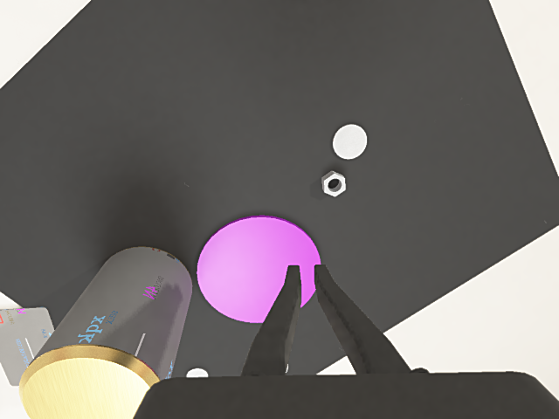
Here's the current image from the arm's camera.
Question: Fingertips: closer than 9 centimetres to the coin near [349, 141]?
Answer: Nope.

Question: gripper to the can near [112, 340]: go left or go right?
Answer: Left.

Question: Measured only along the gripper's pointing direction, how far away from the fingertips is the nut near [335, 189]?
Answer: 10 centimetres.

Question: From the wrist camera, does the card near [22, 339] show up left or right of the gripper?
Answer: Left.

Question: Should you shift left or right to be lined up with the coaster near [254, 265]?
Answer: Left.

